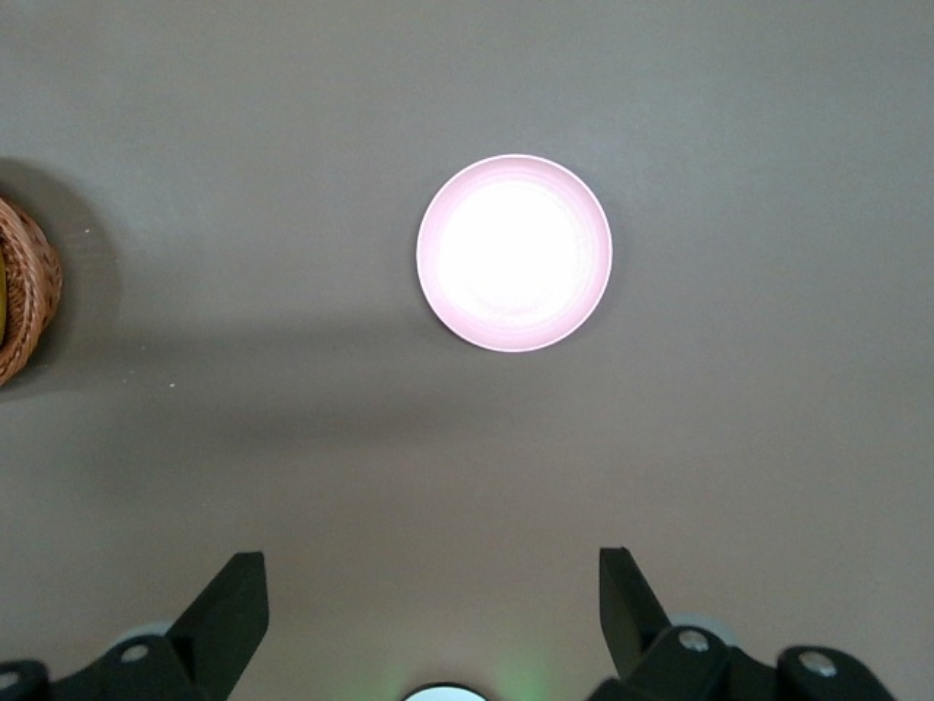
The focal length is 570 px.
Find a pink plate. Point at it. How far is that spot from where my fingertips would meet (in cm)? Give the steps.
Where the fingertips would meet: pixel (433, 558), depth: about 16.4 cm
Pink plate: pixel (514, 256), depth: about 58.1 cm
Forward = object depth - fingertip depth = 58.1 - 16.4 = 41.7 cm
Right of the fingertips: about 5.6 cm
Down from the fingertips: about -15.9 cm
Total distance = sqrt(forward^2 + right^2 + down^2) = sqrt(41.7^2 + 5.6^2 + (-15.9)^2) = 45.0 cm
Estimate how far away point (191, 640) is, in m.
0.11
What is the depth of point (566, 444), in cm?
62.6
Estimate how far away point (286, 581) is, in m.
0.67
